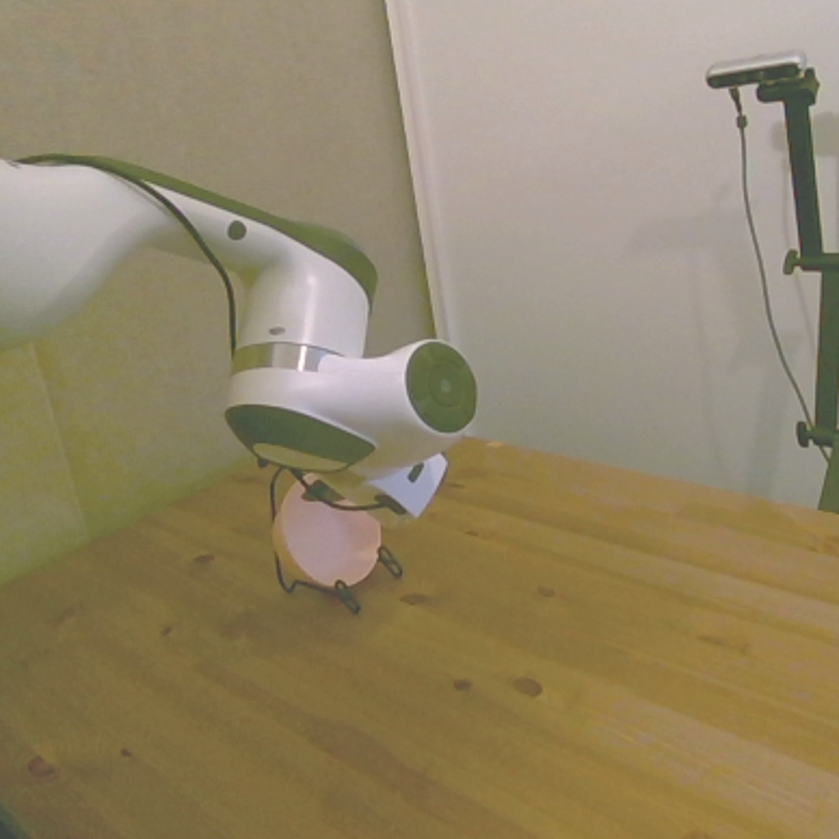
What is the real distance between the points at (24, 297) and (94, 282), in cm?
4.6
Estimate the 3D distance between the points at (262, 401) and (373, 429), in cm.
8.0
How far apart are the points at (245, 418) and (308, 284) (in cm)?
10.7
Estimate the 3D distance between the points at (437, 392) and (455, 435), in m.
0.038
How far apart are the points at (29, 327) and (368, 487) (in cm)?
32.4
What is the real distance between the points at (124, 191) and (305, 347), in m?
0.159
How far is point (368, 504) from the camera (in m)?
0.799
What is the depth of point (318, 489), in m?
0.846
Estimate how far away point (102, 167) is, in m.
0.521
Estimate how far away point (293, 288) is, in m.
0.621
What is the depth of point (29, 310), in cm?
45.7
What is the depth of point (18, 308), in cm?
45.1
